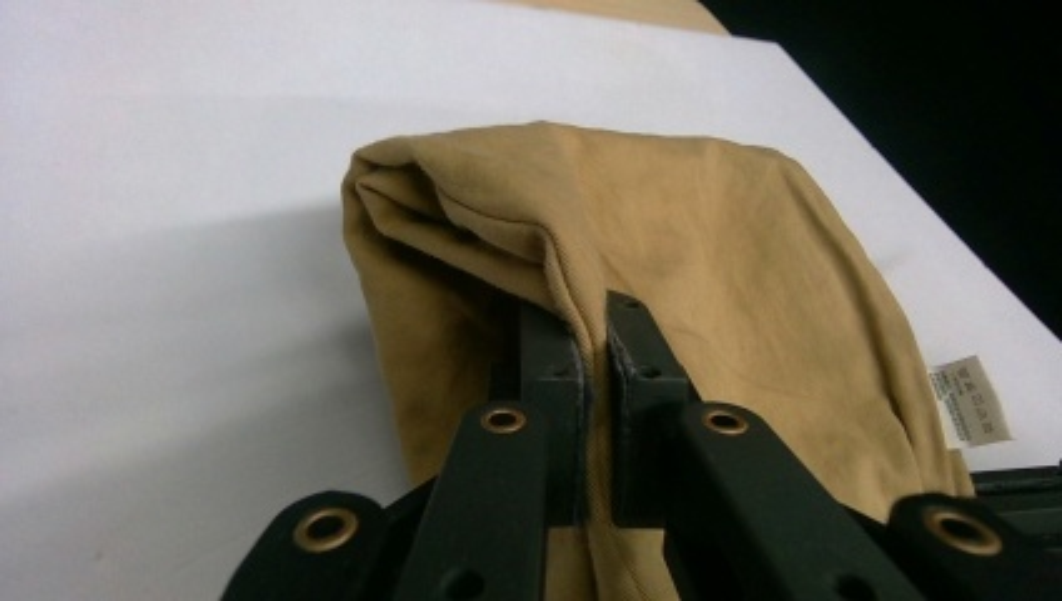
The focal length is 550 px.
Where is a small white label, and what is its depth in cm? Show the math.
Position in the image: (968, 401)
Edges: (955, 361), (980, 445)
Apparent span = √((980 − 955)² + (445 − 361)²) = 88 px
Real span ≈ 2.5 cm
Distance from the camera = focal length × real span / apparent span = 550 × 2.5 / 88 = 15.6 cm
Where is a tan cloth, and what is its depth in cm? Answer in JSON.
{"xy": [547, 214], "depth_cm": 9.6}
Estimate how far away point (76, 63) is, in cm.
15.5
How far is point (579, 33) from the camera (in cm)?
31.2
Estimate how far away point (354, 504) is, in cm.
5.9
